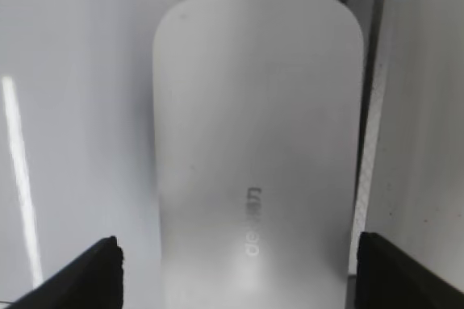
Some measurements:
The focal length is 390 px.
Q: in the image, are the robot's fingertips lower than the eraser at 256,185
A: Yes.
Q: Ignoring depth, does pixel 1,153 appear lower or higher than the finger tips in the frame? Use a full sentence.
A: Pixel 1,153 is higher in the frame.
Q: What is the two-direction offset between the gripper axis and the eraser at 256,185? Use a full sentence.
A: To face the eraser at 256,185 head-on, the hand should translate 0.6cm right and 1.9cm up.
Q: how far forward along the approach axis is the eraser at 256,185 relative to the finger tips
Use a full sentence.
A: The eraser at 256,185 lies ahead of the gripper tips, along the gripper axis, by 1.4cm.
